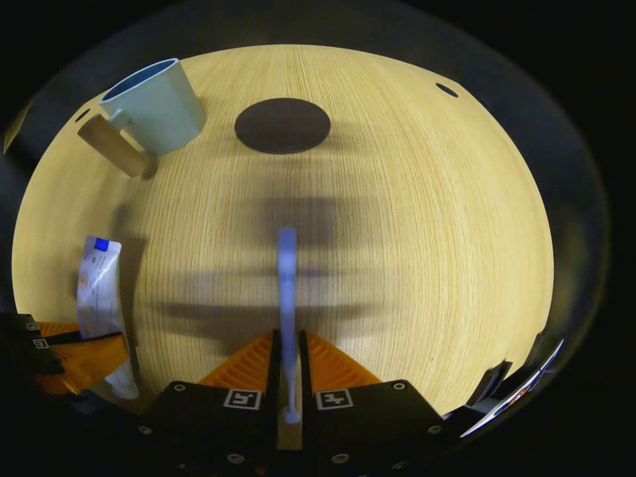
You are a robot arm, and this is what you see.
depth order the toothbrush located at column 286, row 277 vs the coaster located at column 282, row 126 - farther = the coaster
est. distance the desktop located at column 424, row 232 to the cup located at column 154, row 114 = 23cm
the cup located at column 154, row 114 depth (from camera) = 10cm
